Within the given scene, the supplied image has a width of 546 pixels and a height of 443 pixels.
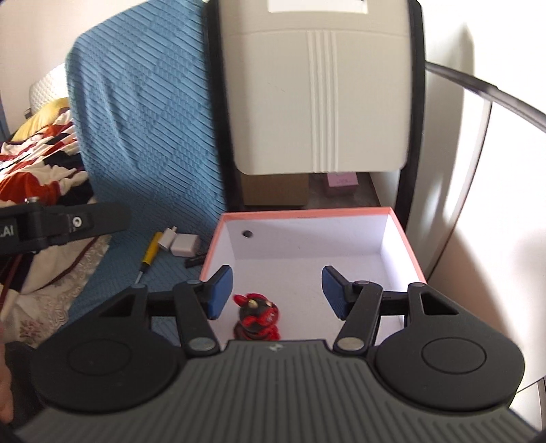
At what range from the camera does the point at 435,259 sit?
0.506 meters

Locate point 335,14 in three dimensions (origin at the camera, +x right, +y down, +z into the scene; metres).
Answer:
(0.088, -0.297, 0.288)

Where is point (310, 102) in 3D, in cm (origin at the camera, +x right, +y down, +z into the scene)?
(5.0, -16.7, 36.4)

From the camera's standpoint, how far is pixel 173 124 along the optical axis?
1.309 ft

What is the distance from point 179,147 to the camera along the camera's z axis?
42.0 centimetres

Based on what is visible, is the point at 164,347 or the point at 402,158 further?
the point at 402,158

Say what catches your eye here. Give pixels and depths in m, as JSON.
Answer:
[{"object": "blue cover", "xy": [136, 112], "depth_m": 0.394}, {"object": "yellow screwdriver", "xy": [149, 254], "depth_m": 0.515}]

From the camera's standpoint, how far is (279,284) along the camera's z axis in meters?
0.455

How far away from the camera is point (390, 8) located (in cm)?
27.0

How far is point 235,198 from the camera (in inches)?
17.65

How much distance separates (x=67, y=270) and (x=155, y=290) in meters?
0.224

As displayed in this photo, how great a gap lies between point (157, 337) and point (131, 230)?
597mm

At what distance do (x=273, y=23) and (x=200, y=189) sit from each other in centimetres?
31.9

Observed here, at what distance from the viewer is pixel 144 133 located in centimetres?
41.3

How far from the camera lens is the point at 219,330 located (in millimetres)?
358

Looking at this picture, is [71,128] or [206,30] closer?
[206,30]

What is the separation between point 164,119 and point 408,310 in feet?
1.476

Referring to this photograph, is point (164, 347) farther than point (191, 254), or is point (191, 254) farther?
point (191, 254)
